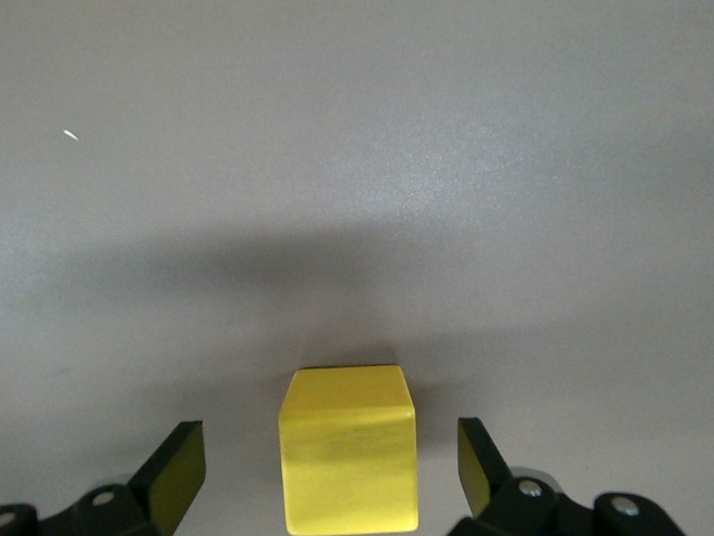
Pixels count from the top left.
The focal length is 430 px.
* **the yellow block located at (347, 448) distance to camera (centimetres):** 16
